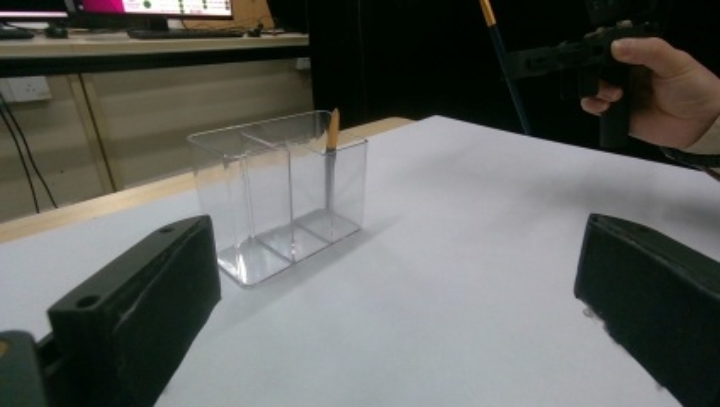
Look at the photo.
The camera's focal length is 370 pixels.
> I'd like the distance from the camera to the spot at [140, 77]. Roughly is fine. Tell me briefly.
Somewhere near 132 cm.
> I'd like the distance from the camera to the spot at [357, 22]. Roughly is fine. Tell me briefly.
Somewhere near 148 cm.
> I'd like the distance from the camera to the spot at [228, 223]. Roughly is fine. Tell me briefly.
Somewhere near 25 cm.
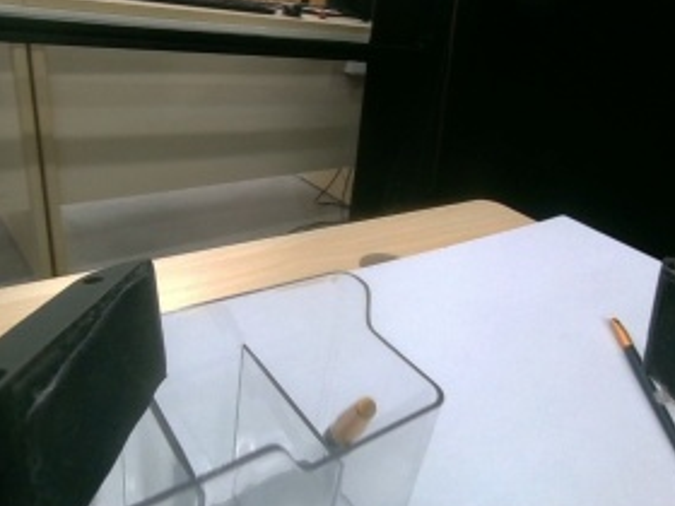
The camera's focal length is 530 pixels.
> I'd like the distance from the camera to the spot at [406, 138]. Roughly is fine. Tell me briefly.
Somewhere near 147 cm.
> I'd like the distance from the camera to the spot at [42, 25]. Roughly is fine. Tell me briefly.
Somewhere near 82 cm.
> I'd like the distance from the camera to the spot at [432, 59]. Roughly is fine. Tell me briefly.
Somewhere near 137 cm.
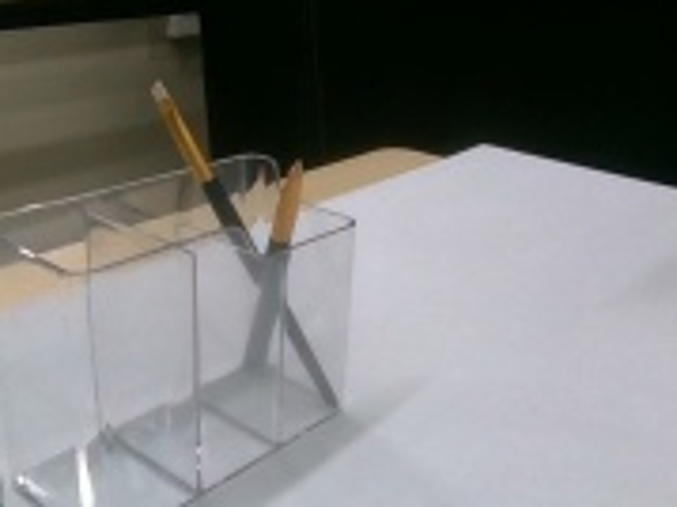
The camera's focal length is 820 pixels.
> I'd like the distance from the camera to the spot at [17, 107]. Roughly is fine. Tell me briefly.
Somewhere near 164 cm.
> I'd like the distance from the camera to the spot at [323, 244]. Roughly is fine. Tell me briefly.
Somewhere near 30 cm.
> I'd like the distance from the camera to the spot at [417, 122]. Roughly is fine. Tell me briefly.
Somewhere near 166 cm.
